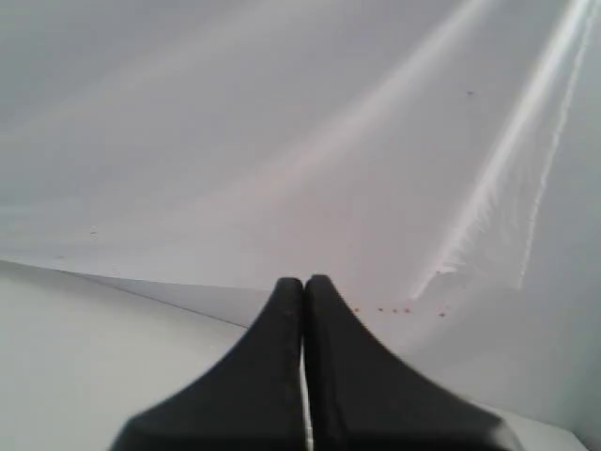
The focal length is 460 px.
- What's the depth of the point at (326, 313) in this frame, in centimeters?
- Around 10.0 cm
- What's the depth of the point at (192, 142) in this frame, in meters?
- Around 0.592 m
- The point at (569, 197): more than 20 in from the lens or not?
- Yes
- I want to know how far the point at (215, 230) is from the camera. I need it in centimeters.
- Around 64.1 cm
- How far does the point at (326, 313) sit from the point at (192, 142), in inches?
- Around 20.6 in
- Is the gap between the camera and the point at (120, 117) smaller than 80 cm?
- Yes
